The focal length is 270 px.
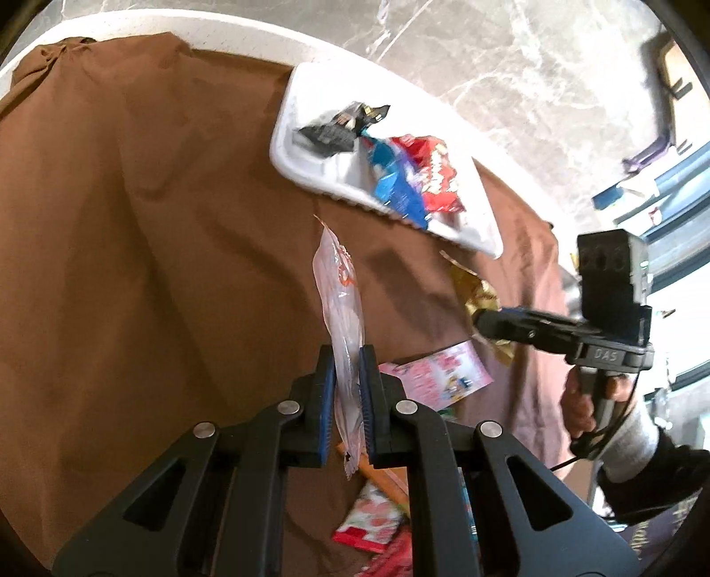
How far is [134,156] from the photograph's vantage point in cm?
14.8

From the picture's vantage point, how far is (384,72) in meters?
0.288

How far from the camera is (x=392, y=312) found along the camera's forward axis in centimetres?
23.3

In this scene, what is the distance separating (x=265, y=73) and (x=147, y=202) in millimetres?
232

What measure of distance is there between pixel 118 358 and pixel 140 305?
0.036 m

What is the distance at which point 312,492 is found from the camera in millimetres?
149

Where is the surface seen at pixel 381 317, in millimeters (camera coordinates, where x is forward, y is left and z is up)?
(226, -27, -24)

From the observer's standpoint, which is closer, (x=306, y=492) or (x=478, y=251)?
(x=306, y=492)

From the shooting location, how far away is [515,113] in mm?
330

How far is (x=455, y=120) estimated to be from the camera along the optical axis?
36.1cm

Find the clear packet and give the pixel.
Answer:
(340, 302)

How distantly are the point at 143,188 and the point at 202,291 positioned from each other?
0.093m

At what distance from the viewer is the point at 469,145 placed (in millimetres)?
404

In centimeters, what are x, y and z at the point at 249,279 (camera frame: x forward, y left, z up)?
(17.8, 6.7, 0.6)

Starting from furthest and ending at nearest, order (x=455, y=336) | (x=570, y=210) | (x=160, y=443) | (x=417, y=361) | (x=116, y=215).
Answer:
(x=570, y=210), (x=455, y=336), (x=417, y=361), (x=116, y=215), (x=160, y=443)

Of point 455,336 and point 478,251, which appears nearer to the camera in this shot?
point 455,336

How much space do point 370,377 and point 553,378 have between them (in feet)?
1.596

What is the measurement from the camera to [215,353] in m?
0.151
